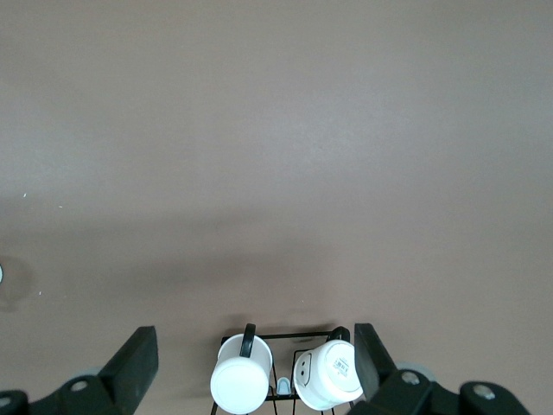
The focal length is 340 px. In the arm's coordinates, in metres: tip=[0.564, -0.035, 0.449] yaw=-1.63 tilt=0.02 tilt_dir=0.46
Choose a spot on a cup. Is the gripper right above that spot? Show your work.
Cup: pixel (238, 385)
Spot straight below the gripper: (273, 217)
Gap right in the picture ≈ -0.049 m
Gap up in the picture ≈ -0.223 m
Picture right, in the arm's axes = (cos(yaw), sin(yaw)) = (cos(-1.63), sin(-1.63)) = (-0.059, -0.998)
Picture up, in the arm's axes = (-sin(yaw), cos(yaw)) = (0.998, -0.059)
Move = gap right · picture right + gap up · picture up = -0.049 · (-0.059, -0.998) + (-0.223) · (0.998, -0.059) = (-0.220, 0.062) m
Target = tip + move = (0.564, -0.035) + (-0.220, 0.062) = (0.344, 0.027) m
Length of the move = √((-0.220)² + 0.062²) = 0.229 m
Lined up (within 0.02 m)? 0.229 ≥ 0.02, so no
